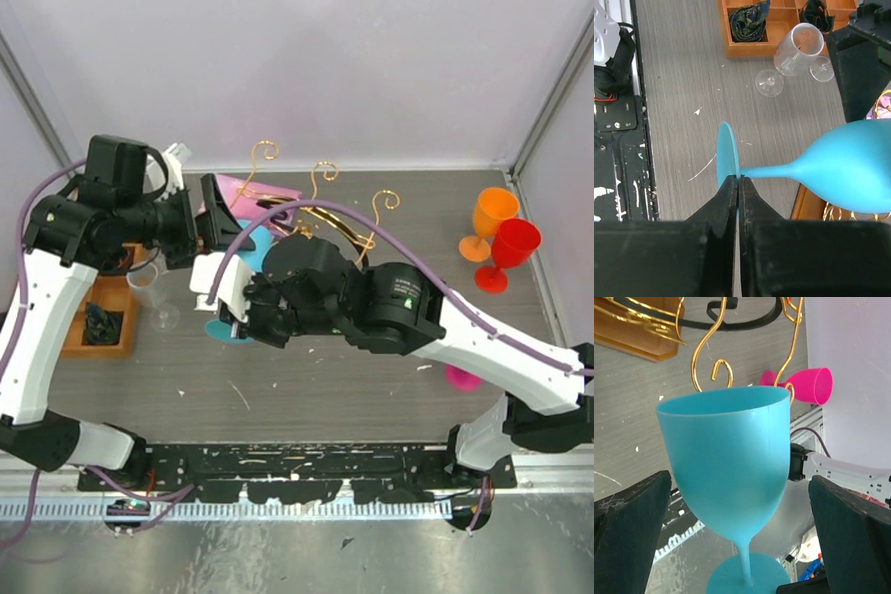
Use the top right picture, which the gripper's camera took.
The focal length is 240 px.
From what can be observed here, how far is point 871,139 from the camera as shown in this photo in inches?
7.03

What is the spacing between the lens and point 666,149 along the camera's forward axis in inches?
19.08

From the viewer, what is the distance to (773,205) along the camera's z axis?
52.3cm

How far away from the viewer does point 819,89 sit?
0.59m

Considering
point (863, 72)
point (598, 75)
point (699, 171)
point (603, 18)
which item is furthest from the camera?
point (699, 171)

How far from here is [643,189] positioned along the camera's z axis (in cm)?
46.3

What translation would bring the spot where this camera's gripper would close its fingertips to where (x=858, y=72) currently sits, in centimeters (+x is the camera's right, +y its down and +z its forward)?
(9.4, -8.0, 4.2)

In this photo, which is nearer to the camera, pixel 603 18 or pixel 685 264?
pixel 685 264

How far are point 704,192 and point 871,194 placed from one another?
365 millimetres

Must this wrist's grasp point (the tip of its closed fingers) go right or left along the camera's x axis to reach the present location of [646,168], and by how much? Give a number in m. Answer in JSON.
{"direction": "left", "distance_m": 0.184}

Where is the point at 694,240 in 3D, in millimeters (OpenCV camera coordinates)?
(-7, 13, 35)

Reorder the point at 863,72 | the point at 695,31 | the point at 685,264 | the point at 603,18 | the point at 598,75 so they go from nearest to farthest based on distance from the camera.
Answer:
the point at 685,264 → the point at 863,72 → the point at 603,18 → the point at 598,75 → the point at 695,31

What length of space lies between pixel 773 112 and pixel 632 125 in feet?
0.97

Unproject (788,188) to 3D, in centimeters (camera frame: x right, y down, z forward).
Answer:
(10.2, 8.8, 53.7)

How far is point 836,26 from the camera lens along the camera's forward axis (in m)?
0.63

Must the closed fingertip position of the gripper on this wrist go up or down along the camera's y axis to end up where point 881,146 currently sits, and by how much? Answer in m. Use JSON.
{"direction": "up", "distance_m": 0.021}

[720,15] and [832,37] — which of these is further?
[720,15]

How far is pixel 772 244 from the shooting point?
33 mm

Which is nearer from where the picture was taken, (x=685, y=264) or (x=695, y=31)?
(x=685, y=264)

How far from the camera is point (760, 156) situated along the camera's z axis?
0.53 metres

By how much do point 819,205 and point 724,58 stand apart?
1.274 feet

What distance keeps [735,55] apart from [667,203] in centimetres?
34.8

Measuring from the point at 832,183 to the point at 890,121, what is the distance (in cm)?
7.4

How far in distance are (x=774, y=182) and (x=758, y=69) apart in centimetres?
25.9

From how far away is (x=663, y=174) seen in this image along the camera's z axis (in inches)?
18.71

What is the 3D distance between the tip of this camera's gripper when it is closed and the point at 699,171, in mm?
357

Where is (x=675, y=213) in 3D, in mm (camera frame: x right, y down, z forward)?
(-131, 127, 471)
